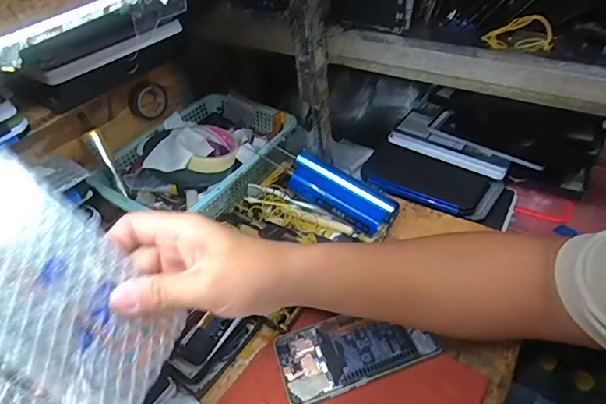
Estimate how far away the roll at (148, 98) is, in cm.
65.1
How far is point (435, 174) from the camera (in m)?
0.64
